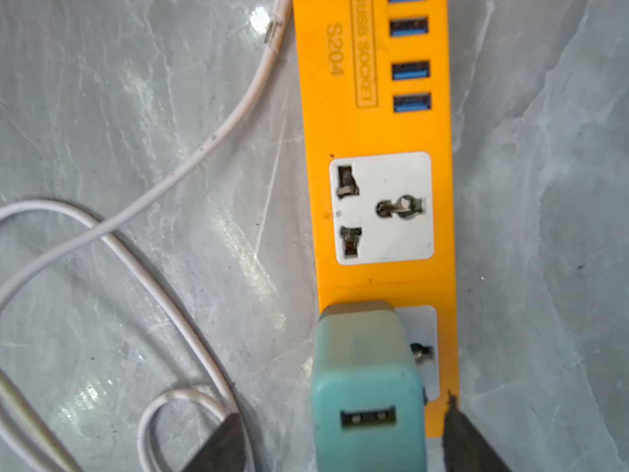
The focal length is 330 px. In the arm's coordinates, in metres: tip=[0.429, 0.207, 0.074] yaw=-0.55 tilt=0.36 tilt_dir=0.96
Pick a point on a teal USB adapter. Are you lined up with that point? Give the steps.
Teal USB adapter: pixel (370, 440)
Going straight down, the gripper lands at: (348, 431)
Error right in the image ≈ 0.005 m
Error up in the image ≈ 0.011 m, ignoring height (the point only appears below the landing spot because of the viewpoint)
Image right, in the arm's axes = (cos(yaw), sin(yaw)) = (cos(-0.55), sin(-0.55)) = (0.853, -0.523)
Image up, in the arm's axes = (-sin(yaw), cos(yaw)) = (0.523, 0.853)
Move = error right * image right + error up * image up = 0.005 * (0.853, -0.523) + 0.011 * (0.523, 0.853) = (0.010, 0.007) m
Goal = tip + move = (0.429, 0.207) + (0.010, 0.007) = (0.439, 0.214) m
Distance to move = sqrt(0.010^2 + 0.007^2) = 0.012 m
Lined up (within 0.02 m)? 0.012 < 0.02, so yes
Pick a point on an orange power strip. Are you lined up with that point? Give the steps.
Orange power strip: pixel (375, 133)
Going straight down, the gripper lands at: (348, 431)
Error right in the image ≈ 0.009 m
Error up in the image ≈ 0.083 m
Image right, in the arm's axes = (cos(yaw), sin(yaw)) = (cos(-0.55), sin(-0.55)) = (0.853, -0.523)
Image up, in the arm's axes = (-sin(yaw), cos(yaw)) = (0.523, 0.853)
Move = error right * image right + error up * image up = 0.009 * (0.853, -0.523) + 0.083 * (0.523, 0.853) = (0.051, 0.066) m
Goal = tip + move = (0.429, 0.207) + (0.051, 0.066) = (0.480, 0.273) m
Distance to move = sqrt(0.051^2 + 0.066^2) = 0.083 m
Lined up (within 0.02 m)? 0.083 >= 0.02, so no
